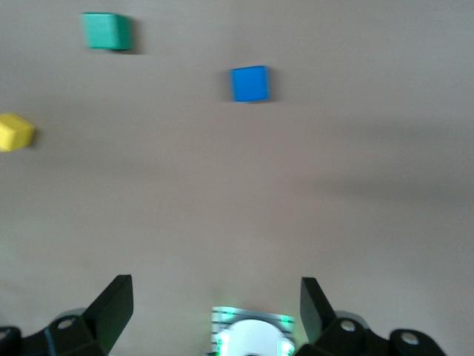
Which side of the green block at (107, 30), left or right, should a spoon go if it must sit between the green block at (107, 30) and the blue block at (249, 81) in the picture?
right
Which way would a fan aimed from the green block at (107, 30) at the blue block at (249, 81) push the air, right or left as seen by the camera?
right
